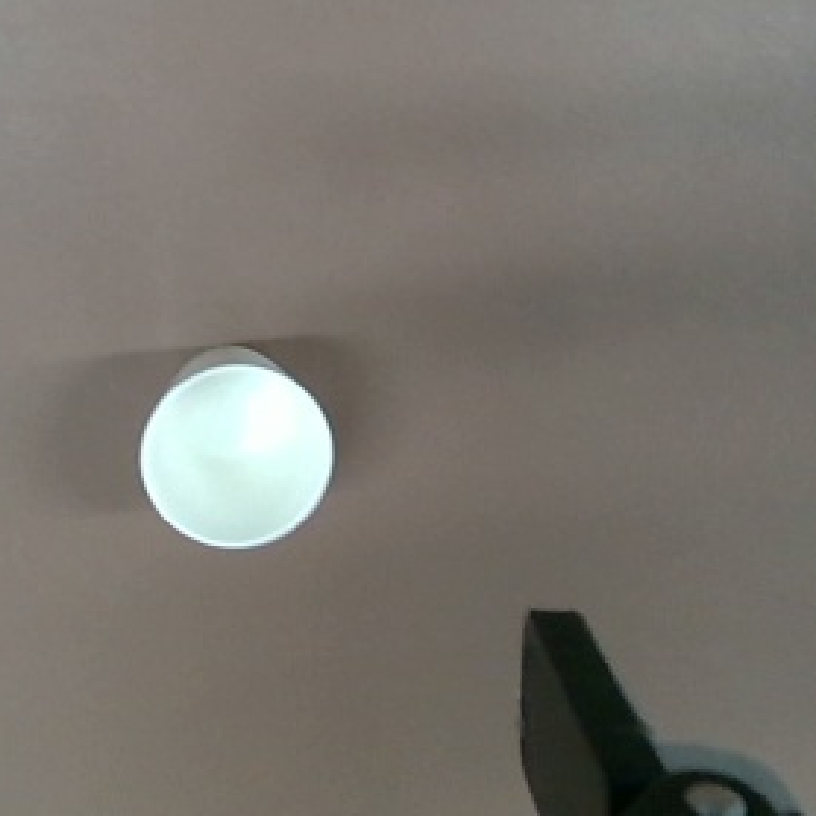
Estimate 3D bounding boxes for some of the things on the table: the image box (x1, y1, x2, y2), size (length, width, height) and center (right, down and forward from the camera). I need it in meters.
white cup: [141, 346, 335, 549]; [0.075, 0.075, 0.075]; [-0.077, 0.012, 0.507] m

